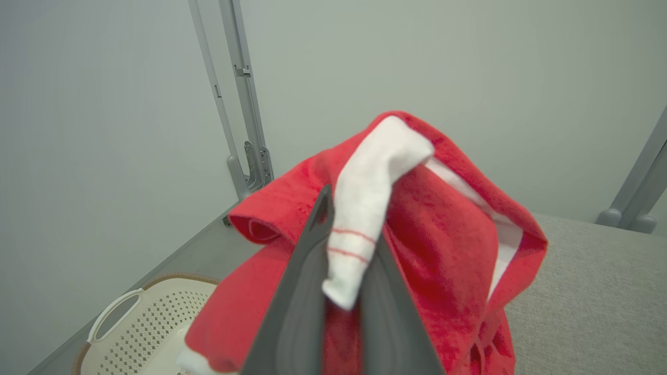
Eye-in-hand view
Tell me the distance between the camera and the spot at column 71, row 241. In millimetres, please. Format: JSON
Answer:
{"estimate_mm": 474}
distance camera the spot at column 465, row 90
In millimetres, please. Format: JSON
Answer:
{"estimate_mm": 557}
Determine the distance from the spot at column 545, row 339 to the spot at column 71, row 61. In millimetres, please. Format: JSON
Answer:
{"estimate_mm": 758}
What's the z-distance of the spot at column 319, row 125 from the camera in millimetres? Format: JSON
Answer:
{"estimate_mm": 766}
